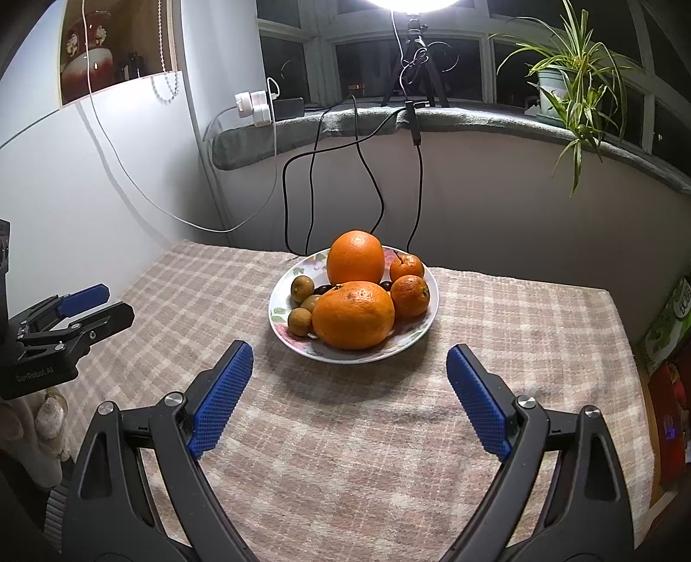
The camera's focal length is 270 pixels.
Depth estimate for point (393, 170), please.
Options: 411 mm | 880 mm
411 mm
I'm checking: point (352, 263) further than 100 mm from the camera?
Options: Yes | No
Yes
How far does point (568, 361) lie from the point of view of this shot?
Options: 192 mm | 394 mm
192 mm
Which lies at the greater depth: point (333, 170) or point (394, 51)?
Options: point (394, 51) | point (333, 170)
point (394, 51)
Give me the range from the camera to point (405, 155).
Options: 205 mm | 388 mm
388 mm
I need to know if point (417, 86) is closer than 600 mm to the camera.
Options: No | Yes
Yes
How far would I have to move to get from point (393, 170) to point (352, 263) in a straight line?
Options: 431 mm | 1628 mm | 222 mm | 838 mm
222 mm
I'm wondering how far point (417, 86) is from point (568, 361).
Options: 450 mm | 126 mm | 238 mm
450 mm
